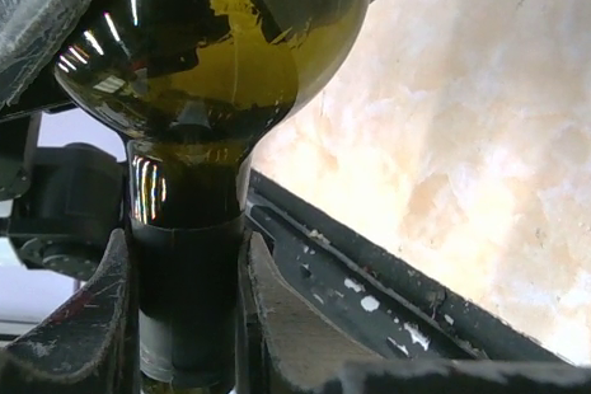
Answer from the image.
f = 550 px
- Relative to the gripper, how far over to the left or right is the bottle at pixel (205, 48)?
- 2 millimeters right.
